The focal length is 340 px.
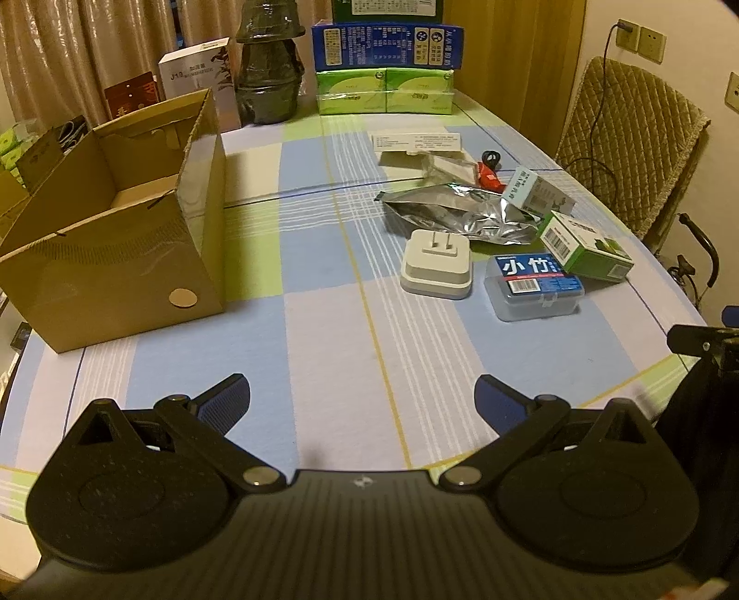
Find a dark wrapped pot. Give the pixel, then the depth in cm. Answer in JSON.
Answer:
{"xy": [268, 69], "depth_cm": 51.6}

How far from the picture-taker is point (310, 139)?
1.801 feet

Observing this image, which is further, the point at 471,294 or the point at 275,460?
the point at 471,294

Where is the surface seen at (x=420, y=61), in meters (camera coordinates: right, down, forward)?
(0.109, -0.441, 0.545)

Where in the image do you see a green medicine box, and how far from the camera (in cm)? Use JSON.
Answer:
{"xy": [584, 247], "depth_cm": 25.3}

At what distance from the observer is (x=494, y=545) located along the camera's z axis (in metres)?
0.041

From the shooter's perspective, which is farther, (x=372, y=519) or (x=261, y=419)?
(x=261, y=419)

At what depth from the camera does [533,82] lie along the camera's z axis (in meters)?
0.817

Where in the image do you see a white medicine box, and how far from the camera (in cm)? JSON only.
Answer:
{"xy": [536, 192], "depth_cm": 30.0}

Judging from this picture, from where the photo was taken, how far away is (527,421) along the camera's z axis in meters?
0.078

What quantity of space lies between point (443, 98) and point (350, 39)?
0.215m

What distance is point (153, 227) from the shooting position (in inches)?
8.42

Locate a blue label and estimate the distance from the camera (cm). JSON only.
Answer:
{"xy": [536, 286], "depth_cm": 27.0}

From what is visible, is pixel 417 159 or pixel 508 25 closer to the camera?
pixel 417 159

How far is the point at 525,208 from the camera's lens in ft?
1.009

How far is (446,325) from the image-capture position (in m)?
0.289

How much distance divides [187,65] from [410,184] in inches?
18.72

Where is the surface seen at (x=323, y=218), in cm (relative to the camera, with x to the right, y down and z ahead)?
(-4.7, -8.8, 39.8)

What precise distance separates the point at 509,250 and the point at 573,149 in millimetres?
803

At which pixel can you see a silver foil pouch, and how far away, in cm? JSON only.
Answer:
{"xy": [457, 215], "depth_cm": 34.3}

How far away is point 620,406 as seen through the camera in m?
0.074

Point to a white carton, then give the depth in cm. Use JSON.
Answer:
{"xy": [203, 79], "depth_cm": 50.3}

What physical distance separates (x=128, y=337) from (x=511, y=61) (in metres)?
1.071
